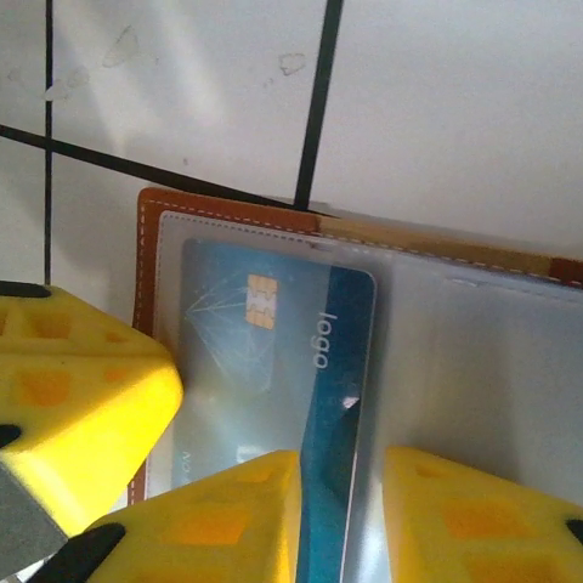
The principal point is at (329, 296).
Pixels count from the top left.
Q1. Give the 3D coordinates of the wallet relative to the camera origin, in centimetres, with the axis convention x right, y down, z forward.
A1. (3.4, 1.2, 7.2)

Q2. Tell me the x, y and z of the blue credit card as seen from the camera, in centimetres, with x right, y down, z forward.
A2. (-1.2, 0.7, 10.2)

